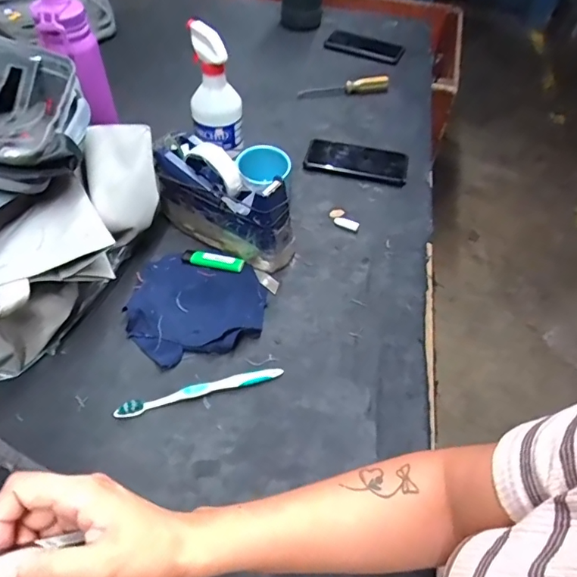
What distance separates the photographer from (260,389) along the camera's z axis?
20.35 inches

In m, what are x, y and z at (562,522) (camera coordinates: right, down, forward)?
(0.134, 0.114, 0.229)

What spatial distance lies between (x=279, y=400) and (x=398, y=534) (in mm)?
205

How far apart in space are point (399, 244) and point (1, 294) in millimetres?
488

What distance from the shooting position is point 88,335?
550 mm

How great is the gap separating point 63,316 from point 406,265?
1.422 ft

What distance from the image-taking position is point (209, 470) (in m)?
0.47

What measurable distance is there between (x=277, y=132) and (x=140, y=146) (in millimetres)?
301

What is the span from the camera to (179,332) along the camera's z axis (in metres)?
0.55

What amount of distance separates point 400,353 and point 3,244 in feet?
1.48

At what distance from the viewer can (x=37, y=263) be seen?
1.556 feet

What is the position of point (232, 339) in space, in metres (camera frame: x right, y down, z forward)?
(-0.064, 0.058, 0.530)

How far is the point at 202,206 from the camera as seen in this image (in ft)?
1.99

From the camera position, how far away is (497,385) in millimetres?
1430

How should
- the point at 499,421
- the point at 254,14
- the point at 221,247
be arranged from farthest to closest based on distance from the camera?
the point at 499,421 → the point at 254,14 → the point at 221,247

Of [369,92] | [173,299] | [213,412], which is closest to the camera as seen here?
[213,412]

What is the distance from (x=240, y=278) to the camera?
60.9 cm

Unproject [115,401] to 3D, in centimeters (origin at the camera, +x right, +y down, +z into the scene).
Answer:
(-18.6, 12.1, 50.2)

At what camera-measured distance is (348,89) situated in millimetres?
926

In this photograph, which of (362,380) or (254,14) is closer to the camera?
(362,380)

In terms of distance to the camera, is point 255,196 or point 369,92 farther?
point 369,92

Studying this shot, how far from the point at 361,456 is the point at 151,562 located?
0.827 feet

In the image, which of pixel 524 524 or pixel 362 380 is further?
pixel 362 380
